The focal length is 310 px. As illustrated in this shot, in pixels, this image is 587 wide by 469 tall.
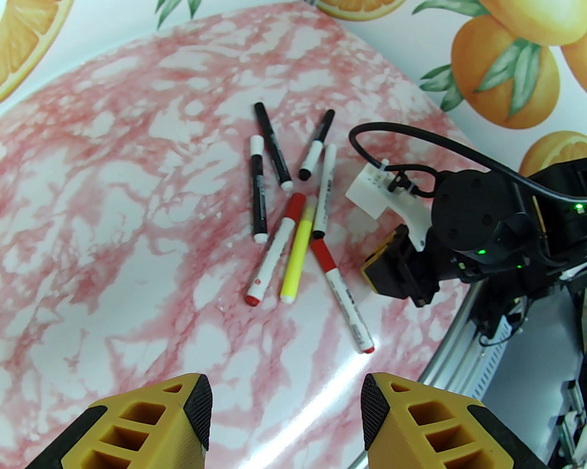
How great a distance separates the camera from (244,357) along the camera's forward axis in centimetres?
29.5

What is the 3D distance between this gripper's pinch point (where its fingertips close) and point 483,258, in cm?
17.7

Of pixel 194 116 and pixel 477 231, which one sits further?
pixel 194 116

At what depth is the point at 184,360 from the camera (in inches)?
10.87

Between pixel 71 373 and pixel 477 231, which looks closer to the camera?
pixel 477 231

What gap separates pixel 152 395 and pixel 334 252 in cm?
31.5

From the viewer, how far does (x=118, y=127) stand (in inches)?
13.67

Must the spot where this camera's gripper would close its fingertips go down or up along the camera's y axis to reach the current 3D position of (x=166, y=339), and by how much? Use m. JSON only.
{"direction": "down", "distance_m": 0.057}

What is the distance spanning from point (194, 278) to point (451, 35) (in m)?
0.691

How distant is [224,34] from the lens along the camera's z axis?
0.479 meters

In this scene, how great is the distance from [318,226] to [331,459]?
275 mm

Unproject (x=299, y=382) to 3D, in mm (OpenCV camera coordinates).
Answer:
(15, 154, 300)

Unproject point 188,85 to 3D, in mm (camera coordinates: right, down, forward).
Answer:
(-143, -223, 404)

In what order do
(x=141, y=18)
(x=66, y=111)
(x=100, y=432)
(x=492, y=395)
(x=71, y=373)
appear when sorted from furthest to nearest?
(x=141, y=18), (x=492, y=395), (x=66, y=111), (x=71, y=373), (x=100, y=432)

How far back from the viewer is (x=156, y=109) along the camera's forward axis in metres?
0.373

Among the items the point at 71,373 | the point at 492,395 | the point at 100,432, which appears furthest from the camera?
the point at 492,395

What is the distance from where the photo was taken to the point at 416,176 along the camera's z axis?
0.468m

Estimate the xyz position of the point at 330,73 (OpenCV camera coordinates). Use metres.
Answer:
(0.084, -0.299, 0.509)

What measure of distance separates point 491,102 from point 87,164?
0.764 m

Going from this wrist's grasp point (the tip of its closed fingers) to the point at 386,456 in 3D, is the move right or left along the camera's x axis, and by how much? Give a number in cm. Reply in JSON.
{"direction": "right", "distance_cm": 3.2}

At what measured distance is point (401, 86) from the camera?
1.869ft

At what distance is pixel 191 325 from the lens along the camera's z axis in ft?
0.957

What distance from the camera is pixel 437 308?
0.386 metres

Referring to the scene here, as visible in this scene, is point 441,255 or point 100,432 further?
point 441,255

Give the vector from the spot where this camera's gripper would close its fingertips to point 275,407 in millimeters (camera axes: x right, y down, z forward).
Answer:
(-4, 131, 191)

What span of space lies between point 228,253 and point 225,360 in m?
0.114

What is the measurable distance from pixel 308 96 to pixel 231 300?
1.116ft
